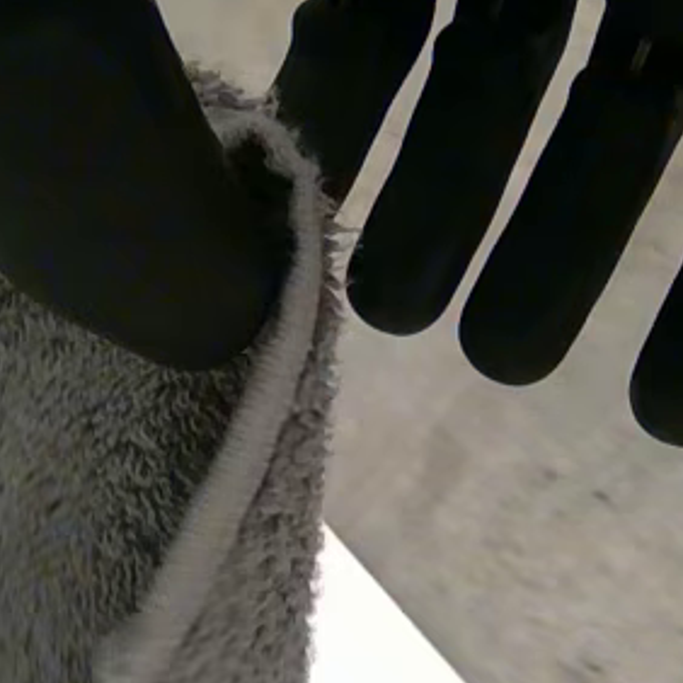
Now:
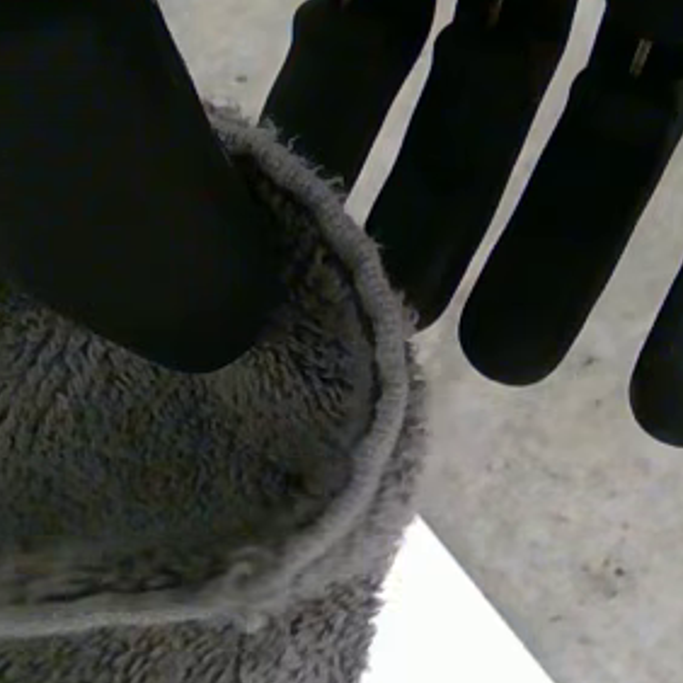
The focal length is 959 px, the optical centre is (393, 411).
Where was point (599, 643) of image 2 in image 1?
out of view
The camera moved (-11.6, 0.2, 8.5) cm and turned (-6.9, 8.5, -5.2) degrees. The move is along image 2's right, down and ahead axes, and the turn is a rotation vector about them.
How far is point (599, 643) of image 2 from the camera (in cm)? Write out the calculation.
Match in image 1: out of view, so can't triangulate
Estimated depth ≈ 60.2 cm
